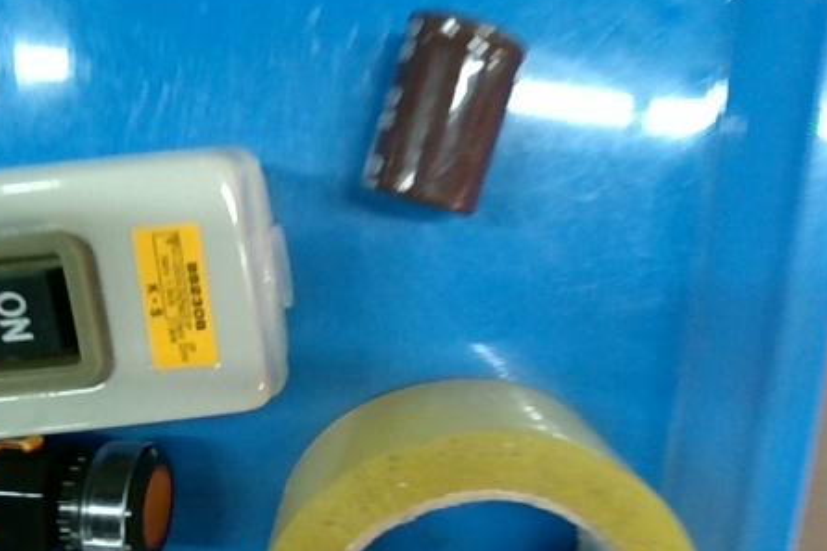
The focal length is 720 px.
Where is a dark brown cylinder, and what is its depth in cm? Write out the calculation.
Position in the image: (445, 86)
Opposite edges: (416, 201), (473, 19)
Apparent size = √((473 − 416)² + (201 − 19)²) = 191 px
Real size ≈ 4.2 cm
Distance from the camera = focal length × real size / apparent size = 720 × 4.2 / 191 = 15.8 cm
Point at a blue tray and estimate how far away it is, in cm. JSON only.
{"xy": [805, 286], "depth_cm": 17.5}
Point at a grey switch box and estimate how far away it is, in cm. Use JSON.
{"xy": [45, 314], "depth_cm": 14.9}
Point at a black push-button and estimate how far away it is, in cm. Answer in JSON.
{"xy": [73, 503], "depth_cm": 18.8}
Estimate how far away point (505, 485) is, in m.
0.167
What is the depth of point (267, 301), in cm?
16.2
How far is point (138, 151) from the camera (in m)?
0.193
